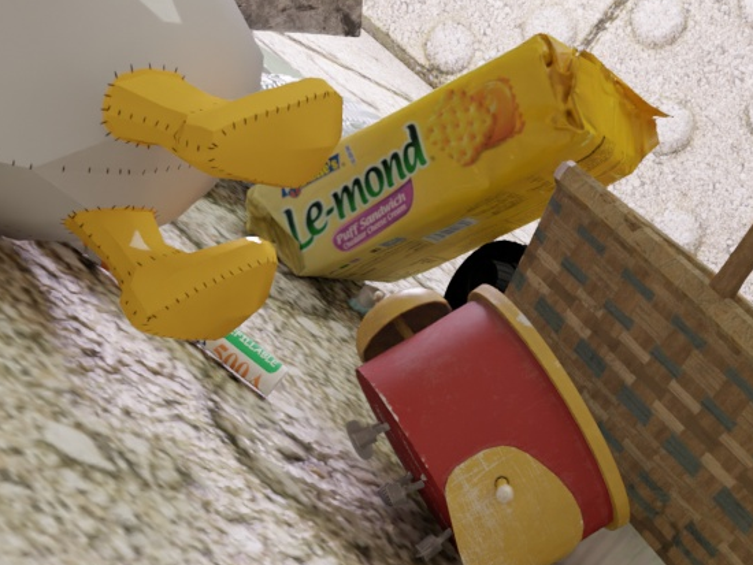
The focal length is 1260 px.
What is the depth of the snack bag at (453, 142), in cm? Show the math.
Edges: (282, 264), (624, 82)
Real span ≈ 24.1 cm
Span in pixels = √((624 - 282)² + (264 - 82)²) = 387 px
Distance = focal length · real span / span in pixels = 1260 · 24.1 / 387 = 78.5 cm
